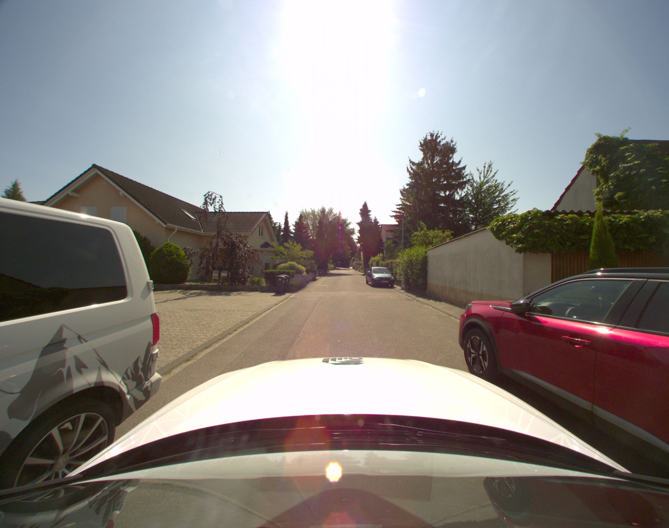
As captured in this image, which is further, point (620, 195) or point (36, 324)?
point (620, 195)

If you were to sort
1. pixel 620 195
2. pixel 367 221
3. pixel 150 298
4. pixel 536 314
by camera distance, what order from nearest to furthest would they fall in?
pixel 150 298 < pixel 536 314 < pixel 620 195 < pixel 367 221

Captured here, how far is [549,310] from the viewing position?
2.52 meters

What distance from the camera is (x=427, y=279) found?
12.6m

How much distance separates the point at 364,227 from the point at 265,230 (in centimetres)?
2200

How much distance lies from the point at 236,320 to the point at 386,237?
4330 cm

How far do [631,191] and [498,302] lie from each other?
7585 millimetres

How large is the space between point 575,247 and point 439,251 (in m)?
5.70

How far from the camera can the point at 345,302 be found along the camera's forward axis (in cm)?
1005

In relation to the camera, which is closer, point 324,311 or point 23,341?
point 23,341

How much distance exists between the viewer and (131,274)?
2.07m

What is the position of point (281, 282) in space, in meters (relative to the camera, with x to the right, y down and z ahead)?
(-3.04, 1.04, 13.12)

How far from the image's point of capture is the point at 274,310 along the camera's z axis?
336 inches

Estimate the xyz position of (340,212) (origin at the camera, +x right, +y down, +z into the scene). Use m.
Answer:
(0.15, -8.60, 43.74)

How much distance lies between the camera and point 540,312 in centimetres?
256

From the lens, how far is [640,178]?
678 cm

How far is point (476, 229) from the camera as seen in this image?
25.9ft

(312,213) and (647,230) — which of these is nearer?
(647,230)

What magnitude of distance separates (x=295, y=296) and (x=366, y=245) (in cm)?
3204

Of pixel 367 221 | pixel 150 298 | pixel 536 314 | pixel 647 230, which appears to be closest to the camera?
pixel 150 298

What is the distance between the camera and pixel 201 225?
71.8ft

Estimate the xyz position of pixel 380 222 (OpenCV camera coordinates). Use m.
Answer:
(7.29, -7.09, 44.65)

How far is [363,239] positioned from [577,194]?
35233 millimetres
